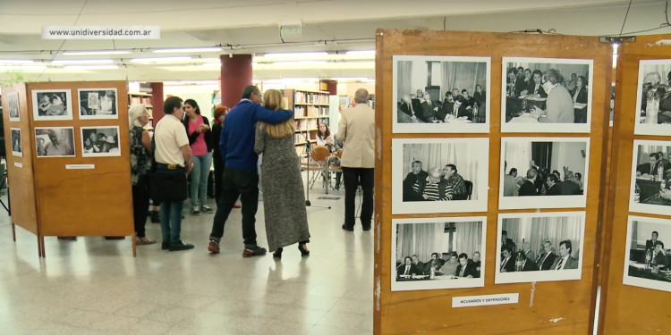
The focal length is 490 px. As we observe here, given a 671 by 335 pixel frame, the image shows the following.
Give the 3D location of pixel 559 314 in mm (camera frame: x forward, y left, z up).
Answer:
(2244, -1036, -682)

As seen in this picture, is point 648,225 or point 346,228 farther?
point 346,228

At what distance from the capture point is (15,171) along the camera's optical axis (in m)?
4.93

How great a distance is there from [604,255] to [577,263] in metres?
0.21

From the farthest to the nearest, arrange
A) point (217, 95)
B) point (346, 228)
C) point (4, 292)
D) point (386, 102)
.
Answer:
point (217, 95) > point (346, 228) > point (4, 292) > point (386, 102)

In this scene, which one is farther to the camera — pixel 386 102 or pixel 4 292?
pixel 4 292

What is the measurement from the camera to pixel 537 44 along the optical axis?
6.73 ft

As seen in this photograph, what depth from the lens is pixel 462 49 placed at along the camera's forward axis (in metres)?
1.99

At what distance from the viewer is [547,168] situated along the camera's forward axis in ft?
6.92

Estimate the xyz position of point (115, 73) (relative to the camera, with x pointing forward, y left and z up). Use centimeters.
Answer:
(1686, 763, 326)

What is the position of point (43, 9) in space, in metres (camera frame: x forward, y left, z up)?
(8.56, 5.15, 2.79)

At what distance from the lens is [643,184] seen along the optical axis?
7.23ft

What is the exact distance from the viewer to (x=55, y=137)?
4.42m

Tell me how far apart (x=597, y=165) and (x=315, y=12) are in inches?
255

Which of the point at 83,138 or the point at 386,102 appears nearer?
the point at 386,102

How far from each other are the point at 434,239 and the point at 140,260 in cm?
345

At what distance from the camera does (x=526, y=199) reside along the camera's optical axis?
2.11 metres

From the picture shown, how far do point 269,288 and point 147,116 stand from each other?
92.3 inches

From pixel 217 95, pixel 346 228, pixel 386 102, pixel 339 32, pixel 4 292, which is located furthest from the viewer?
pixel 217 95

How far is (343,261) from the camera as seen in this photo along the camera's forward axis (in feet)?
15.0

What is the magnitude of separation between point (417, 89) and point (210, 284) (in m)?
2.71

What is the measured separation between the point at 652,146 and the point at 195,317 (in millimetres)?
2857

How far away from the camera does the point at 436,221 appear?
207 centimetres
